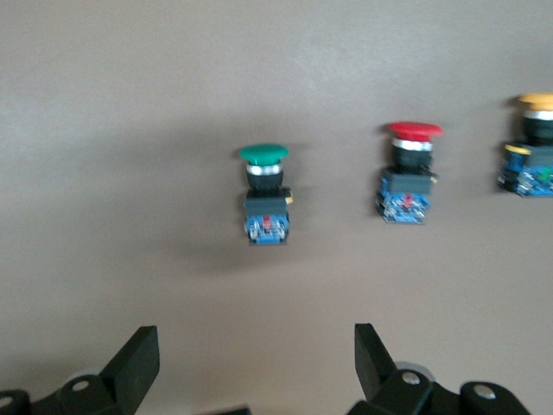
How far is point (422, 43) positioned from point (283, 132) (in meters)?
0.12

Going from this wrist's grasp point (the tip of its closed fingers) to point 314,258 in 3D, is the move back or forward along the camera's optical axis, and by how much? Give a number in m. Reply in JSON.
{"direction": "forward", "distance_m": 0.142}

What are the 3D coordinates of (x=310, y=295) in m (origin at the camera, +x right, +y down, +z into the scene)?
(0.031, 0.082, 0.318)

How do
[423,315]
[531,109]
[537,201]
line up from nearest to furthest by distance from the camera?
[531,109] → [537,201] → [423,315]

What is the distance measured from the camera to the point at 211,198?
0.29m

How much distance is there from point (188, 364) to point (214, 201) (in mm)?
179

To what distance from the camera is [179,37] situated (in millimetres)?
251

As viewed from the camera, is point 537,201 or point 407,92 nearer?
point 407,92

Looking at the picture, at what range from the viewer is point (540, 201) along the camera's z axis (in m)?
0.29

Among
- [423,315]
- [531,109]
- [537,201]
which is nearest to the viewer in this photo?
[531,109]

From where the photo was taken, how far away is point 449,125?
10.62 inches

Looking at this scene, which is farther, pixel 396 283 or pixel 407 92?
pixel 396 283

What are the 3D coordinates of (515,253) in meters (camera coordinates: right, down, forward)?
(0.218, 0.041, 0.304)

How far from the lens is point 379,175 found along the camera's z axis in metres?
0.28

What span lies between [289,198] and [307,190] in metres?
0.03

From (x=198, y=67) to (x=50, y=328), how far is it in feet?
0.95

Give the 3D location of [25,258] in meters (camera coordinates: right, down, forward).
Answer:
(-0.235, 0.046, 0.307)

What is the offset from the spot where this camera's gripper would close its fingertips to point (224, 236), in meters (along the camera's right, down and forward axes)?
(-0.038, -0.035, 0.137)

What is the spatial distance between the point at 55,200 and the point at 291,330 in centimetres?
24.8

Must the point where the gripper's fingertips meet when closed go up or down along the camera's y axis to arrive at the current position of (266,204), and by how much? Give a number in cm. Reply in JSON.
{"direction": "up", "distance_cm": 6.3}

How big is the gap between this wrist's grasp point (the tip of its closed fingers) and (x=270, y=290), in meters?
0.15

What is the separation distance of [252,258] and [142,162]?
127mm

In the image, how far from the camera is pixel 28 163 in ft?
0.92

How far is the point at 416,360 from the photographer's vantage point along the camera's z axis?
34.0 centimetres

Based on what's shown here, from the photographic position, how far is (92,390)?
0.331ft

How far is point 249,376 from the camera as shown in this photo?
34.7 cm

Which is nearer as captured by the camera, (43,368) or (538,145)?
(538,145)
